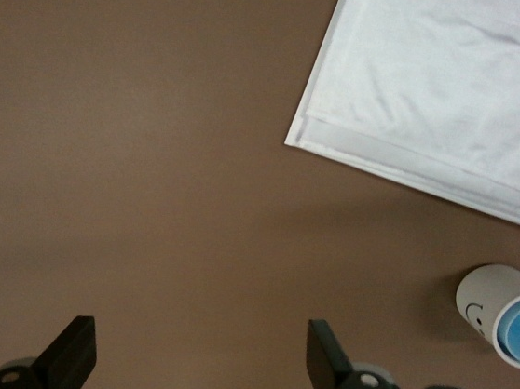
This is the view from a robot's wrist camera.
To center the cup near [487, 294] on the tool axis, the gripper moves 0.31 metres right and 0.07 metres down.
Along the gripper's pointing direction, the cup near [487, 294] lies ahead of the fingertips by 0.25 metres.
